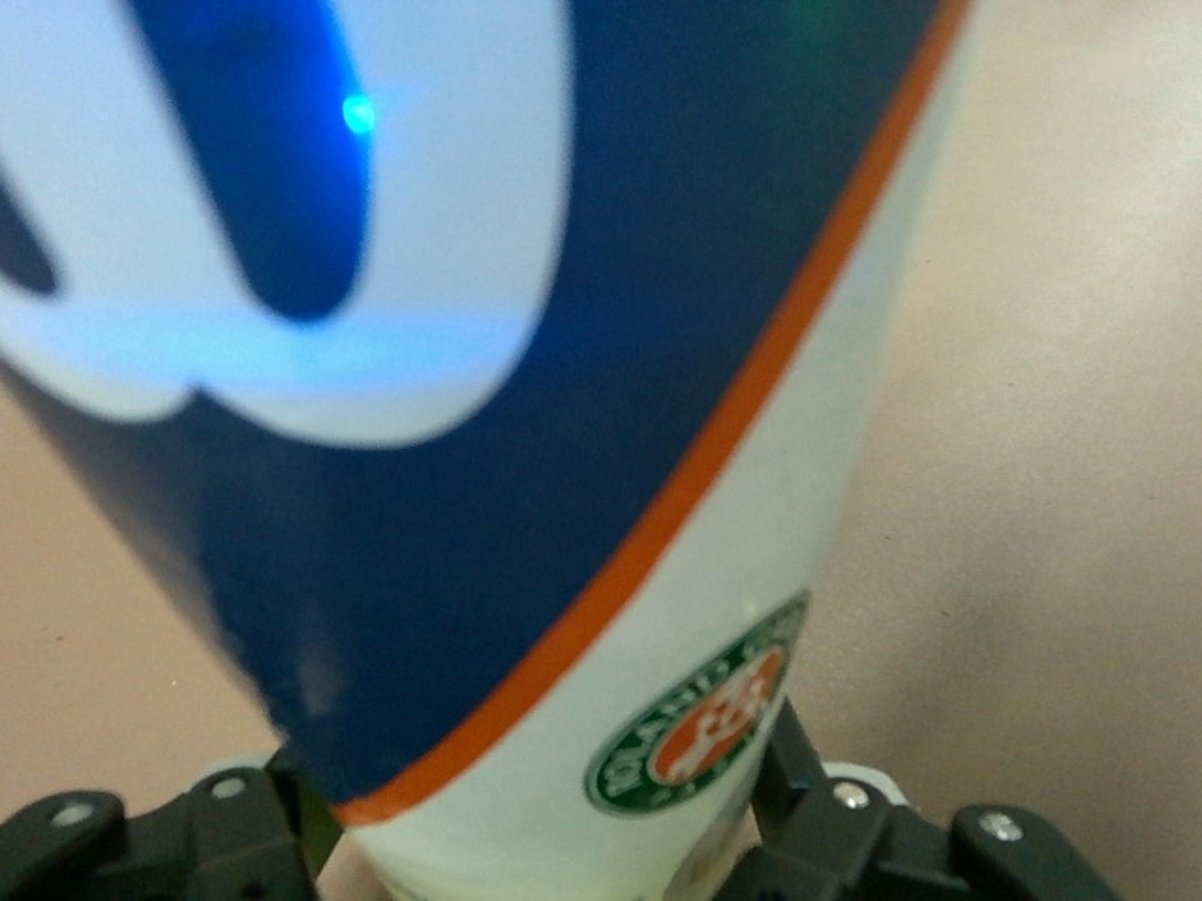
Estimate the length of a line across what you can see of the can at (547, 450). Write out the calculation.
Real span ~ 29.1 cm
Edge pixels: (61, 450), (855, 450)
Apparent span = 855 - 61 = 794 px
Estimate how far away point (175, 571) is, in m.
0.226
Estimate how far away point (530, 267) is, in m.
0.078
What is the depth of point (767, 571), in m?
0.172
